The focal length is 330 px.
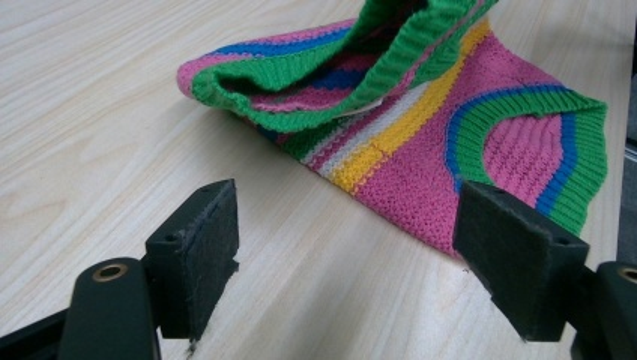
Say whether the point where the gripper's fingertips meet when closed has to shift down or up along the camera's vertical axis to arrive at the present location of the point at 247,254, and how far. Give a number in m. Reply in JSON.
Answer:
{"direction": "down", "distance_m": 0.026}

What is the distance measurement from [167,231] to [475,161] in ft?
0.547

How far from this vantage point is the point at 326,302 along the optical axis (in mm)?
139

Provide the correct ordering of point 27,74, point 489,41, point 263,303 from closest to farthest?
point 263,303
point 27,74
point 489,41

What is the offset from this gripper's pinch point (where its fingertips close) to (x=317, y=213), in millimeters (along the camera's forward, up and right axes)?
(47, -9, -10)

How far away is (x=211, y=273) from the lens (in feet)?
0.261

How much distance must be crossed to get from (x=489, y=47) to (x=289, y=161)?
0.177 m

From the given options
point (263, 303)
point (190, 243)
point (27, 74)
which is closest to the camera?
point (190, 243)

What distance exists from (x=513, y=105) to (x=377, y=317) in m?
0.162

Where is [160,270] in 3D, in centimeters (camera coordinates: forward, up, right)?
(6.7, -1.9, -3.3)

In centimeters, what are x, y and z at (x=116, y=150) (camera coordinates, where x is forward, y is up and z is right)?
(16.8, 1.5, -10.5)

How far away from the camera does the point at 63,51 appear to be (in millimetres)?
202

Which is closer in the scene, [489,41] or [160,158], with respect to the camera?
[160,158]

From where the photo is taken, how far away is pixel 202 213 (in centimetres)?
7.6

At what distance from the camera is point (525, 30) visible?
10.52 inches

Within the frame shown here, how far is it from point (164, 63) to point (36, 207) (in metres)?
0.108

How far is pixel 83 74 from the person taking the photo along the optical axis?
0.193 meters

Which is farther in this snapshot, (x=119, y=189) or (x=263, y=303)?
(x=119, y=189)

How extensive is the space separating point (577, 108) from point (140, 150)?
0.266 metres

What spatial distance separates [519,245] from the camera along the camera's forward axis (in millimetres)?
70

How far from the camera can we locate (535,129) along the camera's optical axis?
20.2cm

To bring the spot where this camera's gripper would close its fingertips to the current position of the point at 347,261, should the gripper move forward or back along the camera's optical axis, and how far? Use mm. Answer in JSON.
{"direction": "forward", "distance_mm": 35}

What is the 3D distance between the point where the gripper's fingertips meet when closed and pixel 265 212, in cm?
5.8

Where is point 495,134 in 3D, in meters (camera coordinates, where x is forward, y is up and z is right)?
(0.196, 0.028, 0.106)

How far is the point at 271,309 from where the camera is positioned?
0.135 metres

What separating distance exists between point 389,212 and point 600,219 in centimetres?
11.8
